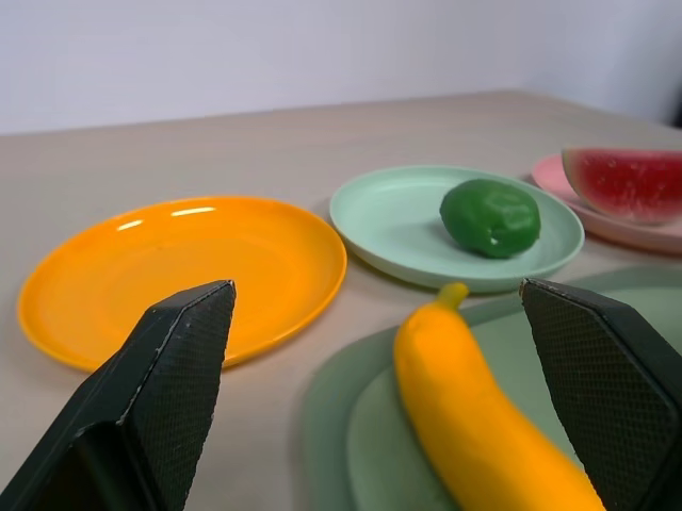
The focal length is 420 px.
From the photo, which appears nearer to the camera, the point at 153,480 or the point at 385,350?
the point at 153,480

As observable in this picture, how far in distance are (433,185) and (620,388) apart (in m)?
0.37

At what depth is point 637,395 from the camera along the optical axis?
0.06m

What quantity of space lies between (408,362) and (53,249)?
0.948 ft

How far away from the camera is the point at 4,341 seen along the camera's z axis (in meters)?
0.23

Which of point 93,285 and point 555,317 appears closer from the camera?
point 555,317

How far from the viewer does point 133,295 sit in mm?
263

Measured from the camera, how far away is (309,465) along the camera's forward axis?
0.17 m

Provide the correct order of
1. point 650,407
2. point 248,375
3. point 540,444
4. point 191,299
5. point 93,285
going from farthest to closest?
point 93,285, point 248,375, point 540,444, point 191,299, point 650,407

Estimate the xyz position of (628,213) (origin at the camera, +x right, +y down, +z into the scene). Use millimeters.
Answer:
(237, -37, 342)

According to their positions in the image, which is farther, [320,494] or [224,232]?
[224,232]

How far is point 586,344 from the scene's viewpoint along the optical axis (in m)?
0.08

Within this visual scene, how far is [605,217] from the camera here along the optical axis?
33.1 cm

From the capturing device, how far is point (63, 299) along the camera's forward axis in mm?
252

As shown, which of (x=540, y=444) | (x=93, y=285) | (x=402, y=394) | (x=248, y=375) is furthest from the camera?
(x=93, y=285)

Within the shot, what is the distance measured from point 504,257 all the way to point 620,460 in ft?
0.83

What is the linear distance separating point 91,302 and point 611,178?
398 millimetres

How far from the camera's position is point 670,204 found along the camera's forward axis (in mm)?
329

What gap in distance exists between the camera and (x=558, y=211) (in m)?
0.34

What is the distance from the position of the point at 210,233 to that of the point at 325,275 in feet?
0.38

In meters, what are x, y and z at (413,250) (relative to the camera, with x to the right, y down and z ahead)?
(0.054, -0.005, 0.312)

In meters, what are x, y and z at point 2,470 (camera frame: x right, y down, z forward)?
(-0.136, 0.086, 0.166)

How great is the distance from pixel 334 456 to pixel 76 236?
9.98 inches
